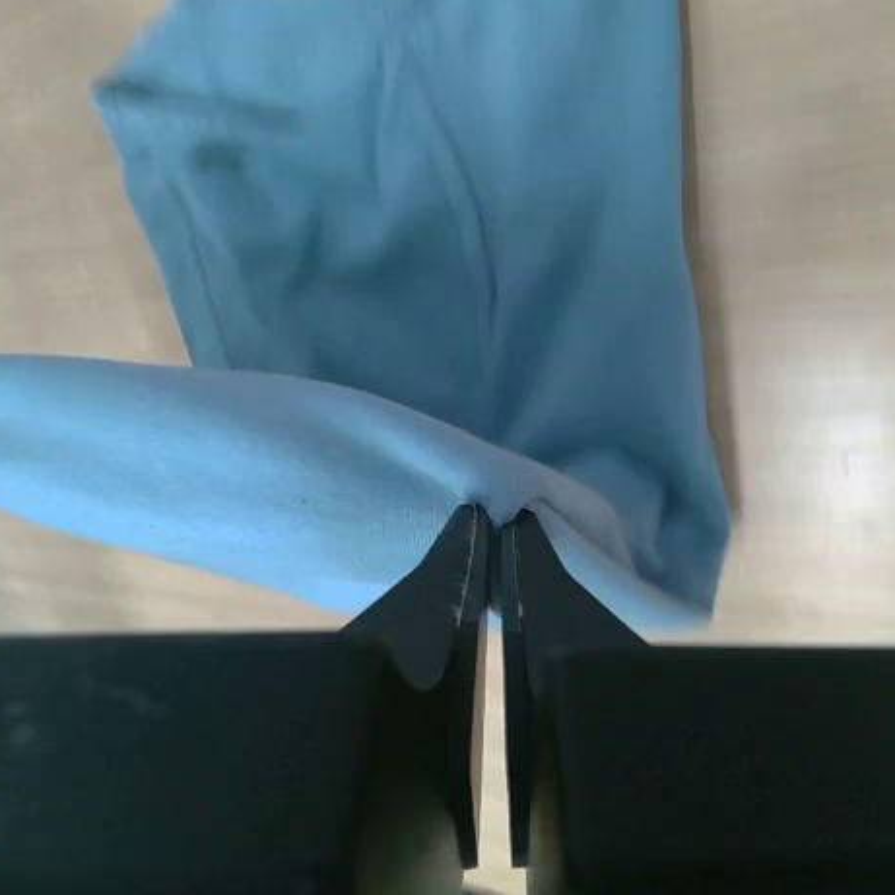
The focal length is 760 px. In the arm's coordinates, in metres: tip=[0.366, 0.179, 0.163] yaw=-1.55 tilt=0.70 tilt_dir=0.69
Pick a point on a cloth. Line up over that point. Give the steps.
Cloth: at (400, 171)
Where the gripper would land: (684, 362)
Gap right in the picture ≈ -0.116 m
Gap up in the picture ≈ 0.061 m
Picture right, in the arm's axes = (cos(yaw), sin(yaw)) = (cos(-1.55), sin(-1.55)) = (0.021, -1.000)
Picture up, in the arm's axes = (-sin(yaw), cos(yaw)) = (1.000, 0.021)
Move = gap right × picture right + gap up × picture up = -0.116 × (0.021, -1.000) + 0.061 × (1.000, 0.021) = (0.059, 0.117) m
Goal = tip + move = (0.366, 0.179) + (0.059, 0.117) = (0.425, 0.296) m
Distance to move = √(0.059² + 0.117²) = 0.131 m
Already lined up (within 0.02 m)? 0.131 ≥ 0.02, so no
